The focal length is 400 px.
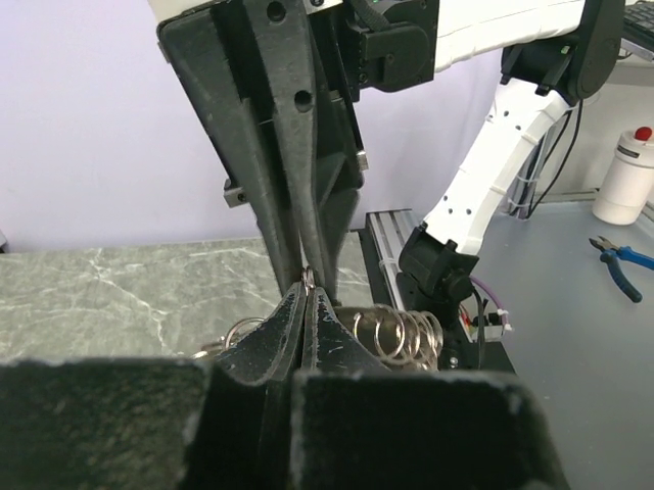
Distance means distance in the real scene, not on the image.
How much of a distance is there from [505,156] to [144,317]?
0.539 metres

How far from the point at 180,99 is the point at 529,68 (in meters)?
0.508

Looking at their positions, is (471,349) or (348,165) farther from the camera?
(471,349)

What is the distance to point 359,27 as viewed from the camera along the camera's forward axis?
9.87 inches

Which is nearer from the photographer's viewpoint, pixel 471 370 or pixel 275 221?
pixel 275 221

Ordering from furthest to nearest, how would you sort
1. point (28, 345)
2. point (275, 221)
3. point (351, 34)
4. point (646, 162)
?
point (646, 162) > point (28, 345) > point (351, 34) > point (275, 221)

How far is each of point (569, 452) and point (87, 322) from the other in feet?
2.146

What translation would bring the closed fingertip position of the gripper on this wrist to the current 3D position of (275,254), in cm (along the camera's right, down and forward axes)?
(-1.3, -1.5, 0.3)

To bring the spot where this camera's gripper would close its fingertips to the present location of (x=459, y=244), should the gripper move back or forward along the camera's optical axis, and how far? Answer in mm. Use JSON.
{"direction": "forward", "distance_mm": 313}

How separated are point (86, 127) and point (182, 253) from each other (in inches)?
10.29

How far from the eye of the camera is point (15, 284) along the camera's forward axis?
66.9cm

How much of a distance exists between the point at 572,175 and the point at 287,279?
88.1cm

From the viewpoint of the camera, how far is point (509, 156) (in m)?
0.426

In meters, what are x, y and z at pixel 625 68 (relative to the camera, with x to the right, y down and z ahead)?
(0.531, -0.316, 0.701)

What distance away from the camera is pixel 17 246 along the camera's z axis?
78.7cm

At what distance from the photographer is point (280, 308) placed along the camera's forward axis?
11.7cm

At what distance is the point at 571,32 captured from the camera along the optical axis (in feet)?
1.211

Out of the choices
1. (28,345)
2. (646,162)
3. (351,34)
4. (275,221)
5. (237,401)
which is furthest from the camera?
(646,162)

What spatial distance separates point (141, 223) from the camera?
776mm

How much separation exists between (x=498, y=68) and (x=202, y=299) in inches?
24.07

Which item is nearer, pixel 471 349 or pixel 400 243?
pixel 471 349

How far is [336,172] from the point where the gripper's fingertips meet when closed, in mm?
66

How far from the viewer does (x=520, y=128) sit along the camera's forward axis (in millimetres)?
422

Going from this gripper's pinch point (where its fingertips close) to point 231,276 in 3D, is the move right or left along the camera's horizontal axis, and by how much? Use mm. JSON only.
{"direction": "left", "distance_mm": 152}

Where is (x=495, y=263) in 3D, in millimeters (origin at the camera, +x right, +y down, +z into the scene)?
(287, 28, 675)

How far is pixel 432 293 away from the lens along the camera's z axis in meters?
0.486

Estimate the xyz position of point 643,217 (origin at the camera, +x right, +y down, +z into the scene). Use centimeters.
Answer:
(62.0, -5.8, 77.2)
